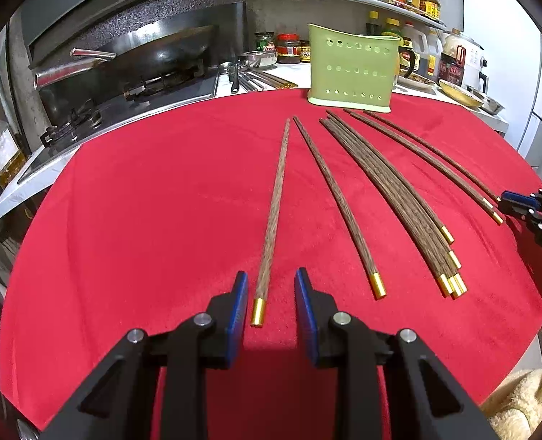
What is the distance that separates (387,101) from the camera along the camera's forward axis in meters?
0.288

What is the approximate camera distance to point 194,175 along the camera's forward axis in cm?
20.4

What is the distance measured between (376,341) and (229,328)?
0.172 feet

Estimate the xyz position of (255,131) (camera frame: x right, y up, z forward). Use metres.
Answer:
(-0.019, 0.107, 0.254)

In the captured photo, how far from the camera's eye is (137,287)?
0.129 metres

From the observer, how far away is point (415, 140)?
0.241m

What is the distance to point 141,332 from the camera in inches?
2.39

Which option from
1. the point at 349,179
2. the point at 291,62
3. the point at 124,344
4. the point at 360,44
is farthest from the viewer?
the point at 291,62

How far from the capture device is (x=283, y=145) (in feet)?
0.729

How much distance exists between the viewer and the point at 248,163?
21.1 centimetres

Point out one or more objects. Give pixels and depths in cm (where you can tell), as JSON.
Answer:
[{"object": "black wok", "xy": [163, 54], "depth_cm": 34.4}, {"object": "gas stove", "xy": [101, 109]}]

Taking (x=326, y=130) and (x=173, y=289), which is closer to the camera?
(x=173, y=289)

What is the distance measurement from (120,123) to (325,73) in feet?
1.326

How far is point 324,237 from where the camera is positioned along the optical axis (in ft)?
0.492

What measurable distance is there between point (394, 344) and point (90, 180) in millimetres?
346

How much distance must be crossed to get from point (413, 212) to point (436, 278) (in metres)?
0.058

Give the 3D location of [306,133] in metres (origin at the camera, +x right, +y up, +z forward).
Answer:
(0.041, 0.100, 0.240)

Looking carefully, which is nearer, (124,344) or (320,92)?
(124,344)
